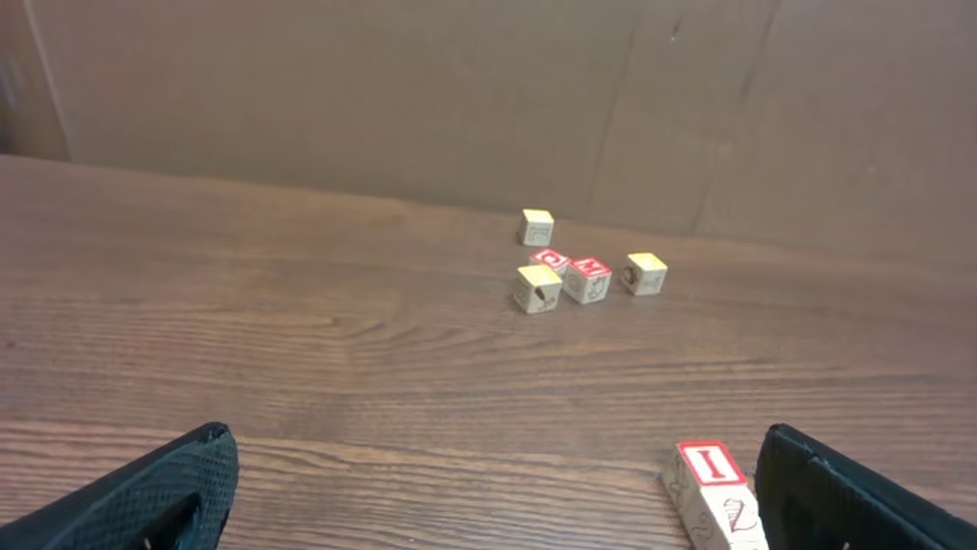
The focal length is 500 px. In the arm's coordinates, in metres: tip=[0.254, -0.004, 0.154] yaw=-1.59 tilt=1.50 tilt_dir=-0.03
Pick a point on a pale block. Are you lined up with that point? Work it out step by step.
Pale block: at (588, 274)
Going straight down, the gripper lands: below the image
Error right in the image ≈ 0.109 m
Error up in the image ≈ 0.324 m
Image right, in the arm's axes = (cos(yaw), sin(yaw)) = (cos(-1.59), sin(-1.59)) = (-0.019, -1.000)
Image up, in the arm's axes = (-sin(yaw), cos(yaw)) = (1.000, -0.019)
Move = error right · image right + error up · image up = 0.109 · (-0.019, -1.000) + 0.324 · (1.000, -0.019) = (0.322, -0.115) m
New position = tip + move = (0.254, -0.004) + (0.322, -0.115) = (0.576, -0.119) m
Distance to move = √(0.322² + (-0.115)²) = 0.342 m
Lined up (within 0.02 m)? 0.342 ≥ 0.02, so no
